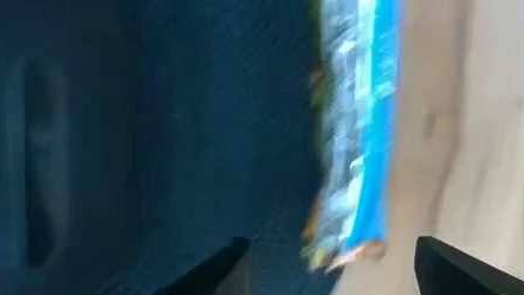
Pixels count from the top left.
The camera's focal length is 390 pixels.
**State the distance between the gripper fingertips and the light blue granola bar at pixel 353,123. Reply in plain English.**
5 cm away.

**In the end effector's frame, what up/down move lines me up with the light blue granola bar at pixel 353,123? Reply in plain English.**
Shift 3 cm up.

